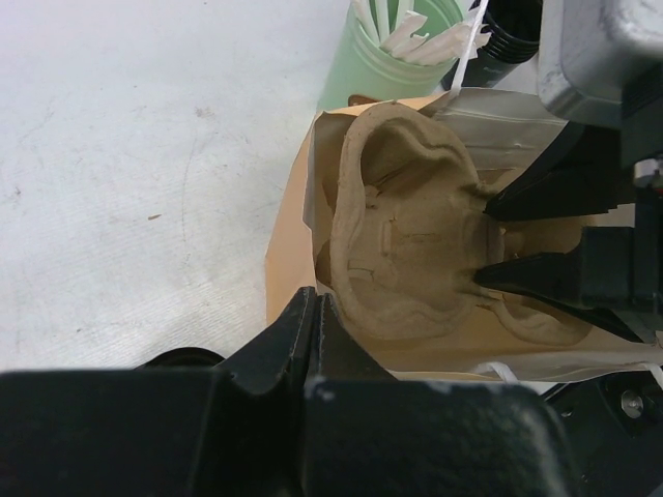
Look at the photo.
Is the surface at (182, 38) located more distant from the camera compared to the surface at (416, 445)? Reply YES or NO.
YES.
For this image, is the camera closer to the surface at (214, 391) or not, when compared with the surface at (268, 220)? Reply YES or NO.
YES.
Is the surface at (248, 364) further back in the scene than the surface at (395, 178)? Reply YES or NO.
NO.
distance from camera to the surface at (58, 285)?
Roughly 36.9 cm.
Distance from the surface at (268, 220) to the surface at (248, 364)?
Roughly 35.7 cm.
